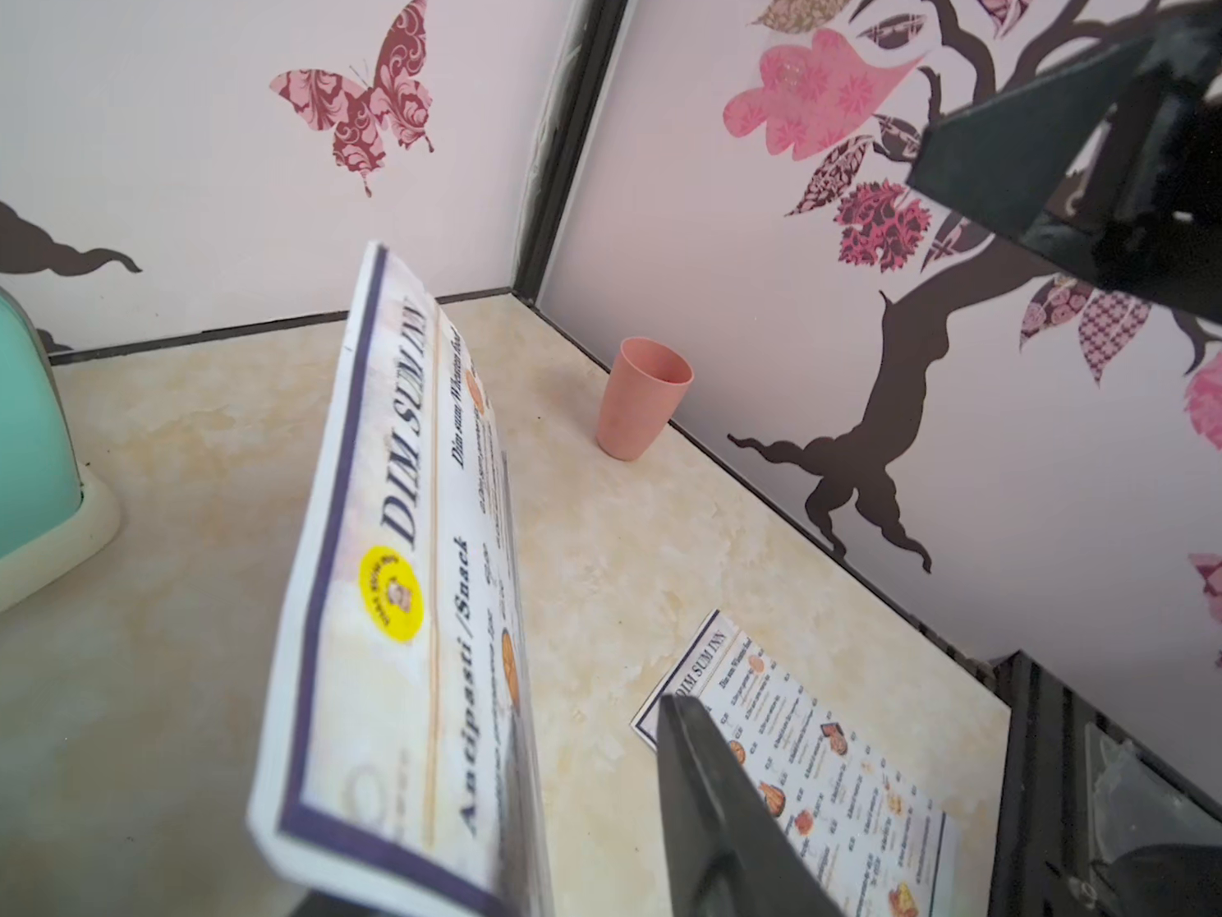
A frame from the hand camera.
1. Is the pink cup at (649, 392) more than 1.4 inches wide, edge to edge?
yes
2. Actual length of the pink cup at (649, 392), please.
4.8 inches
